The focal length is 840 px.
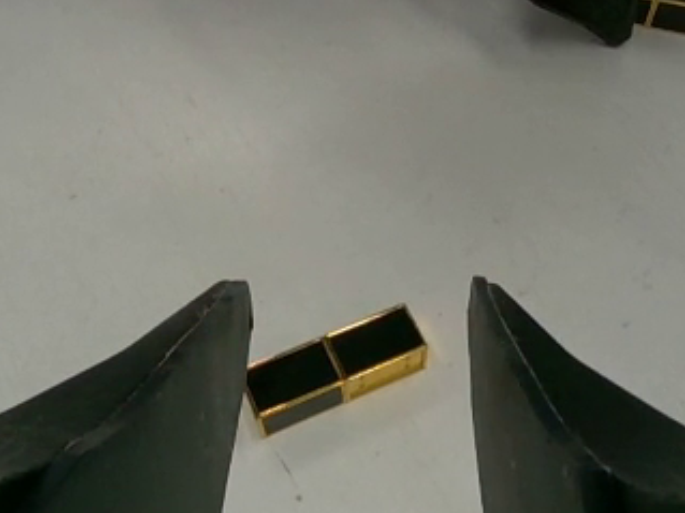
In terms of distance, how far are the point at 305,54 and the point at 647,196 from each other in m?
0.195

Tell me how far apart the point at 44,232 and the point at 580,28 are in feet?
0.993

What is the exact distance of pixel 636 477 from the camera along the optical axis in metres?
0.066

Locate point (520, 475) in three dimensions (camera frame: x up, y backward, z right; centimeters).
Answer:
(-2.4, -9.3, 2.0)

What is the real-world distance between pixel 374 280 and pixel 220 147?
11.0cm

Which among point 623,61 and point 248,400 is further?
point 623,61

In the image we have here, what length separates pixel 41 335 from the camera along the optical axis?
1.237ft

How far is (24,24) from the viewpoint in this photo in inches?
18.78

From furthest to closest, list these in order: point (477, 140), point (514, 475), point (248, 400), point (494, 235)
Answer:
point (477, 140), point (494, 235), point (248, 400), point (514, 475)

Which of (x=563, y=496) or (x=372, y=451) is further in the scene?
(x=372, y=451)

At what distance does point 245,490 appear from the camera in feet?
1.108

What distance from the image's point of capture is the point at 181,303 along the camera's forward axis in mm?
382

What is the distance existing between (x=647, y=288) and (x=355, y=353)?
13.9cm

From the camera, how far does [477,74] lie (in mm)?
444

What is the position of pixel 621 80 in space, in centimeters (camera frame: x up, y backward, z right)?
(9.5, -43.9, 15.0)

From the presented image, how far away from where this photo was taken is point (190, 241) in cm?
39.8

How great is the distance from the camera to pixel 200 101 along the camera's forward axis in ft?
1.450

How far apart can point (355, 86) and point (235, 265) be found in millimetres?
121

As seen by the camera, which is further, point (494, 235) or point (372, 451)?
point (494, 235)

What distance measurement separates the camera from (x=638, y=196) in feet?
1.313

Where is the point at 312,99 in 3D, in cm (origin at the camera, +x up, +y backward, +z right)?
(8.3, -44.0, -1.5)

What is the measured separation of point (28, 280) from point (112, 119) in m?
0.097

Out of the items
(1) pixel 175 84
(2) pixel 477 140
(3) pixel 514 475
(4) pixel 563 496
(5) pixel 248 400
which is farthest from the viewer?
(1) pixel 175 84
